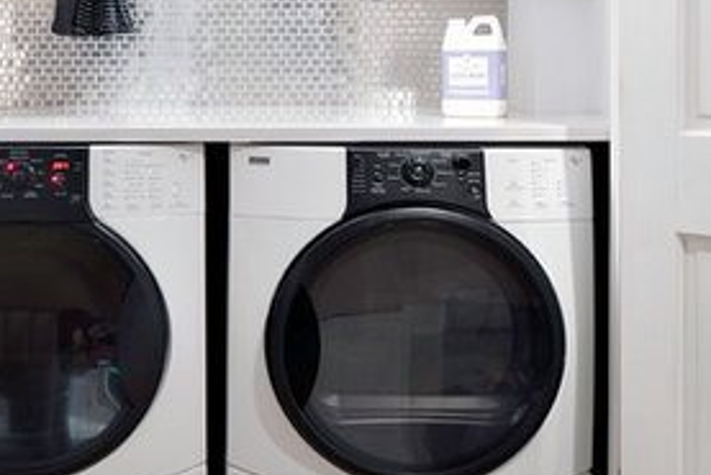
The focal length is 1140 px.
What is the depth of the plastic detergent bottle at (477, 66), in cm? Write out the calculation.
Edges: (476, 15), (476, 118)
Actual size ≈ 23.8 cm
Size in pixels = 118 - 15 = 103 px
Distance = focal length * actual size / size in pixels = 1140 * 23.8 / 103 = 263.4 cm
